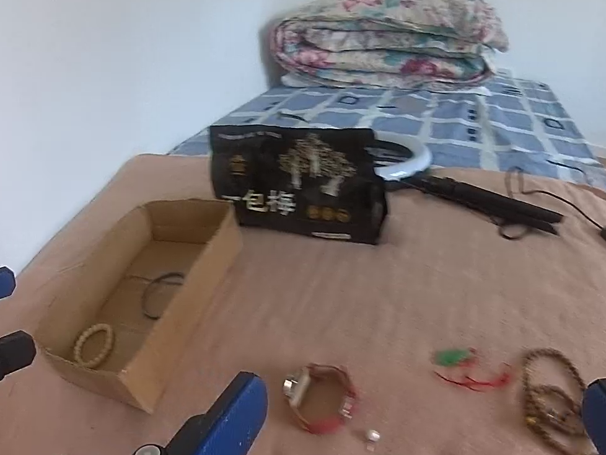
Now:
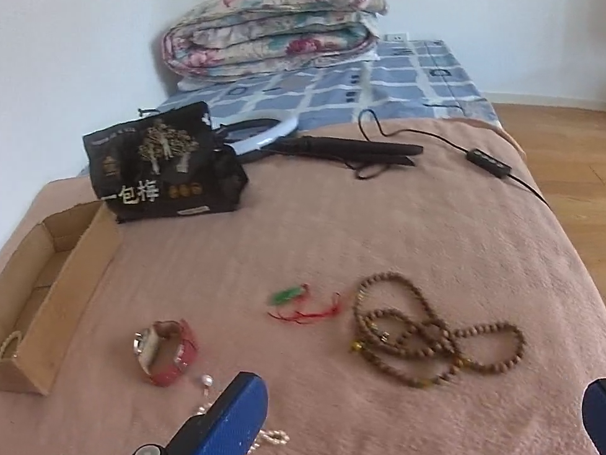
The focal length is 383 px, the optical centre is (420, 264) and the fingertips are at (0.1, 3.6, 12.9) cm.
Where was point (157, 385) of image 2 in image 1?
[310, 431]
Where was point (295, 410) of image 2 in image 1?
out of view
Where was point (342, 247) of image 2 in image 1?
[501, 313]
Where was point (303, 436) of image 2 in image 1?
out of view
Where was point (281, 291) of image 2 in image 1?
[447, 350]
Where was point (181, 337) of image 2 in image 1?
[343, 385]
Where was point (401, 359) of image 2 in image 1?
[567, 435]
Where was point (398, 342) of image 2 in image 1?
[562, 420]
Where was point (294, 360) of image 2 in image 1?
[466, 426]
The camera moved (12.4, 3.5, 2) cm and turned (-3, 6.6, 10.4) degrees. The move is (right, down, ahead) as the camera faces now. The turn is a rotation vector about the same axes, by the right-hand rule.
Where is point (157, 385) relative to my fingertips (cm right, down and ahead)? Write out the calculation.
Same point in image 1: (310, 431)
Lens distortion: too large to triangulate
Depth by eye: about 25.1 cm
Right of the camera: about -21.8 cm
Down from the camera: about 10.0 cm
Offset = (right, down, depth) - fingertips = (-21.8, 10.0, 25.1) - (0.1, 3.6, 12.9) = (-21.9, 6.4, 12.2) cm
Between the fingers? no
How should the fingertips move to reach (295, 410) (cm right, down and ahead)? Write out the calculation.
Same point in image 1: out of view, so can't triangulate
Depth by eye: about 24.9 cm
Right of the camera: about -8.9 cm
Down from the camera: about 10.4 cm
Offset = (right, down, depth) - fingertips = (-8.9, 10.4, 24.9) - (0.1, 3.6, 12.9) = (-9.0, 6.8, 12.0) cm
Between the fingers? no
